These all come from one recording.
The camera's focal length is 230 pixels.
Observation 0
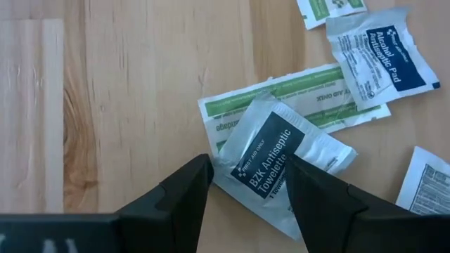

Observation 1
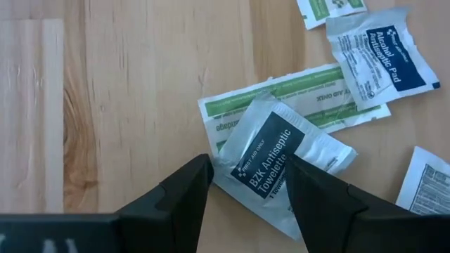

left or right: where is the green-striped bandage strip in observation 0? Right
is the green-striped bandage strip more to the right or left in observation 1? Right
